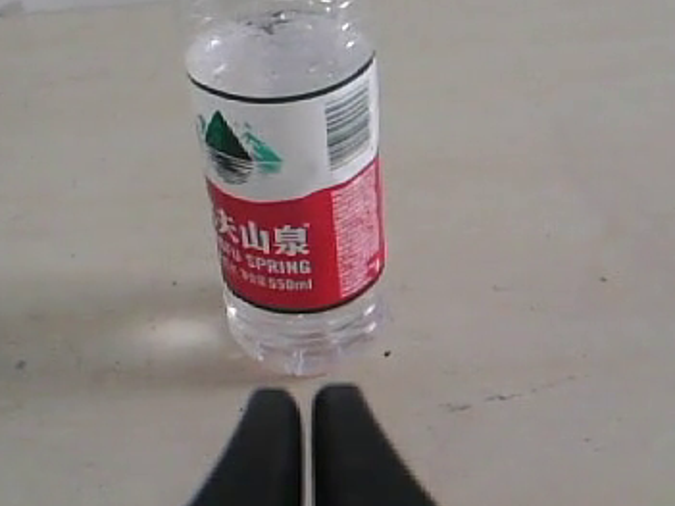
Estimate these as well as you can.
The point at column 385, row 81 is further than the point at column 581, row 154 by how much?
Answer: 7.5 cm
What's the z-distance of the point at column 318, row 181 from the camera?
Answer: 31.0 cm
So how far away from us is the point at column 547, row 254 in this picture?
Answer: 41.7 cm
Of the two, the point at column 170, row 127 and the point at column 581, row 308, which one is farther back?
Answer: The point at column 170, row 127
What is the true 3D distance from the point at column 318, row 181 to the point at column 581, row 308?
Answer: 13.9 cm
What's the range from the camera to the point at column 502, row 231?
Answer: 43.1 cm
